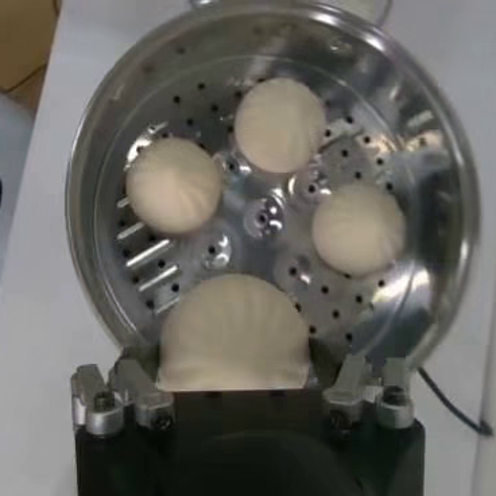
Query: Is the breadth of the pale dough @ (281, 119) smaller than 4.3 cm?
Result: Nope.
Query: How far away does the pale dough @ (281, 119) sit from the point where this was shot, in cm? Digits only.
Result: 35.1
